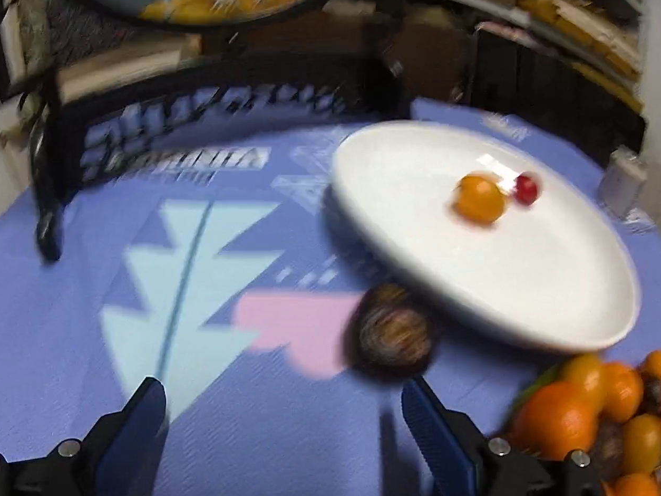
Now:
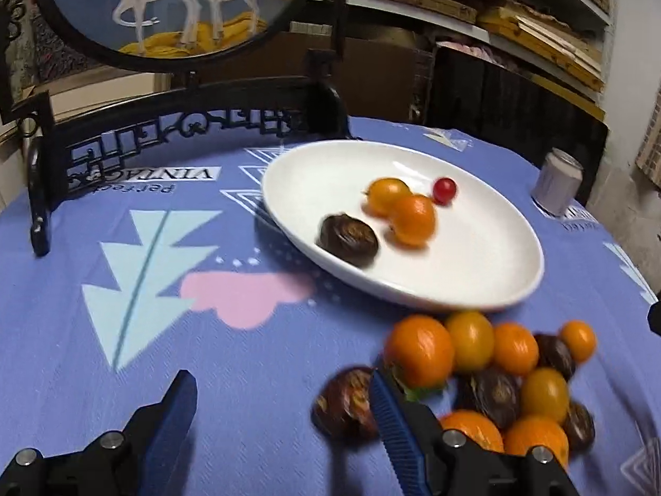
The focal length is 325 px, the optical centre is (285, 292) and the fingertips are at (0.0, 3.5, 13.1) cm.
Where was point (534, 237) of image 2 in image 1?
[623, 258]
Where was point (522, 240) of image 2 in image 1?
[610, 258]
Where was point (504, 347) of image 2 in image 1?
[612, 394]
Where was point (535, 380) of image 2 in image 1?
[635, 428]
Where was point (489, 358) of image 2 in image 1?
[601, 409]
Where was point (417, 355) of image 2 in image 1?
[562, 435]
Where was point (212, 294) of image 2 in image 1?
[277, 325]
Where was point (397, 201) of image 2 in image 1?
[488, 201]
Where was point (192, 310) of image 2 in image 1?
[253, 350]
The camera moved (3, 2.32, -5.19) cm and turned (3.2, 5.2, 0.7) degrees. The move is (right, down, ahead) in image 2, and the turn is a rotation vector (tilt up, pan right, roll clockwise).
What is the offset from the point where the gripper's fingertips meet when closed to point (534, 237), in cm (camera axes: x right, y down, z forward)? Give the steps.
Same point in image 1: (623, 258)
Lens distortion: too large to triangulate
Depth by eye ~ 22.9 cm
Right of the camera ~ 22.7 cm
Down from the camera ~ -5.0 cm
Offset = (right, down, depth) - fingertips = (22.7, -5.0, 22.9) - (0.0, 3.5, 13.1) = (22.7, -8.5, 9.8) cm
Would the fingertips close on that exact spot? no
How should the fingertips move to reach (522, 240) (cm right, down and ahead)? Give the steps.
Same point in image 1: (610, 258)
Lens distortion: too large to triangulate
Depth by eye ~ 24.1 cm
Right of the camera ~ 22.1 cm
Down from the camera ~ -4.8 cm
Offset = (right, down, depth) - fingertips = (22.1, -4.8, 24.1) - (0.0, 3.5, 13.1) = (22.1, -8.3, 11.0) cm
Would the fingertips close on that exact spot? no
